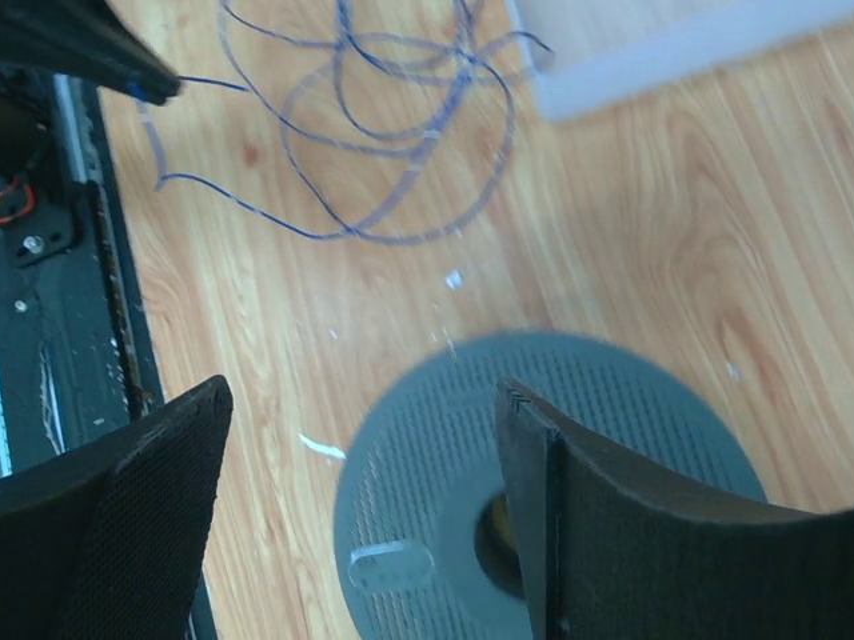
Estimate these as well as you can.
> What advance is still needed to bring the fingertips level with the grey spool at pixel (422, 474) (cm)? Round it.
approx. 4 cm
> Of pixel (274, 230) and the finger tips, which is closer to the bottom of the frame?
the finger tips
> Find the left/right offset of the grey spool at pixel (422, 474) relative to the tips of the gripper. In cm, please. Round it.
right 2 cm
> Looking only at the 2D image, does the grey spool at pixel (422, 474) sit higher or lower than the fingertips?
lower
